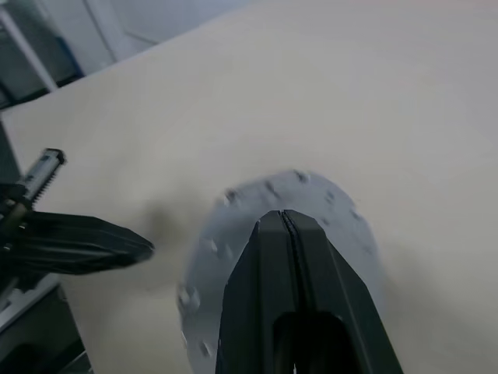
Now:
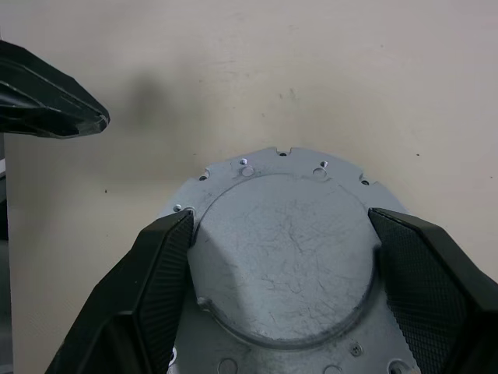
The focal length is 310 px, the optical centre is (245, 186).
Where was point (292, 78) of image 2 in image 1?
[267, 171]
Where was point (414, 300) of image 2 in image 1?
on the gripper
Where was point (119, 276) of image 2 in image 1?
on the gripper
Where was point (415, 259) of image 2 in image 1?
on the gripper
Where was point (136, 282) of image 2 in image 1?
on the gripper
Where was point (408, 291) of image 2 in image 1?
on the gripper
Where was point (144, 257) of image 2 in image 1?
on the gripper
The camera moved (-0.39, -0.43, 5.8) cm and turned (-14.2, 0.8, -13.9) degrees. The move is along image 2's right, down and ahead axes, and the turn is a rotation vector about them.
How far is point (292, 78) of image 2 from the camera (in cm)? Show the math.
Same point in image 1: (267, 171)
Lens distortion: small
Corrected for the turn = (267, 171) rotated by (14.2, -0.8, 13.9) degrees = (276, 98)
Parallax in y = 98 - 78 = 20 px
Pixels from centre = 98 - 186 = -88 px
Depth = (focal length * move down - pixels from centre * move ahead) / parallax = (310 * (-0.43) - (-88) * 5.8) / 20 = (-133.3 - (-510.4)) / 20 = 377.1 / 20 = 18.9 cm
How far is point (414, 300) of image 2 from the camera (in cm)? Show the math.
Same point in image 1: it moves with the camera, so can't triangulate
Depth: about 7.3 cm
